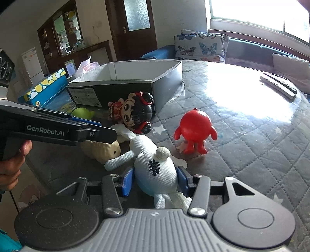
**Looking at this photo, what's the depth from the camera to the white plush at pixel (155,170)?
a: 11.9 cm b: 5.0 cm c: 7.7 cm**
a: 11.9 cm

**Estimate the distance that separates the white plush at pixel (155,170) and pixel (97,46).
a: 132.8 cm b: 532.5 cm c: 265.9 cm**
c: 265.9 cm

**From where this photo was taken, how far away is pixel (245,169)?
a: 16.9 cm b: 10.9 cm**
a: 16.9 cm

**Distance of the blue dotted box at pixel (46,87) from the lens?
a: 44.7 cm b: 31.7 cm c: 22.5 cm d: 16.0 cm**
a: 44.7 cm

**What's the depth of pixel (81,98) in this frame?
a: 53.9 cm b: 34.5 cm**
b: 34.5 cm

